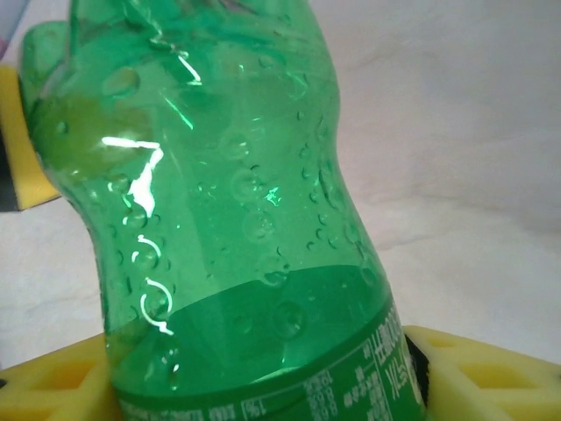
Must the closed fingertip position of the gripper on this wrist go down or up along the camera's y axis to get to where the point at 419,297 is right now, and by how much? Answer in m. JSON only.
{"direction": "down", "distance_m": 0.020}

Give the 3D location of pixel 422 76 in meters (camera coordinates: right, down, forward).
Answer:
(0.104, -0.097, 0.245)

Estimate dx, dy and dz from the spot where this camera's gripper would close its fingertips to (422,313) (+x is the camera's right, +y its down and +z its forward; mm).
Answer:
(90, 29, 123)

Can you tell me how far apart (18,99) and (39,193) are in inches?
1.42

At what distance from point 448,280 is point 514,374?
15.7 centimetres

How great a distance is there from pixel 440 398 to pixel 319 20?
30.0cm

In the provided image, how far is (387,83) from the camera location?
0.837ft

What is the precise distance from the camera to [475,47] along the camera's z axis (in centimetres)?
23.3

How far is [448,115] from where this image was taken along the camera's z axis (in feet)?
0.76

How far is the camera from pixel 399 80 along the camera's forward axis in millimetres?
252

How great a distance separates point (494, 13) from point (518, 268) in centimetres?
17.1

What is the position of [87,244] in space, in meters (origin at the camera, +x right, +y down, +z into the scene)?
(-0.201, 0.035, 0.364)

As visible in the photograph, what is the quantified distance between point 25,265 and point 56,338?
10.8 centimetres

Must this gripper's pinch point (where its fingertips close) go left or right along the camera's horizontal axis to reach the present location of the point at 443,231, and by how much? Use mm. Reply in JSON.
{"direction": "right", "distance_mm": 106}

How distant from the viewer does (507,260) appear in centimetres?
20.2

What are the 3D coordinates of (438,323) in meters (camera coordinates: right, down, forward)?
(0.100, 0.069, 0.211)

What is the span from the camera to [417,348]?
0.08 m

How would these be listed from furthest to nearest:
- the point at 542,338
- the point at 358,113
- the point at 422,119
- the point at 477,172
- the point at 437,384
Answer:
the point at 358,113 > the point at 422,119 > the point at 477,172 > the point at 542,338 > the point at 437,384

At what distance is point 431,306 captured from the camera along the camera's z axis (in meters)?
0.21

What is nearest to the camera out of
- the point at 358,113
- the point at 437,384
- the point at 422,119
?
the point at 437,384

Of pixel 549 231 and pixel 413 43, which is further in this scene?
pixel 413 43

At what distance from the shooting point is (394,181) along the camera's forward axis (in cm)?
23.9

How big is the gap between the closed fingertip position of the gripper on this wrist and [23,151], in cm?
12.1

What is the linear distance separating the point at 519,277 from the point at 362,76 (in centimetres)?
17.4

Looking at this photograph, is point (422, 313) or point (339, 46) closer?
point (422, 313)

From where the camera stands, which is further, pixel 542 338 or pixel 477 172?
pixel 477 172

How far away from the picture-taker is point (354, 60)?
0.27 meters
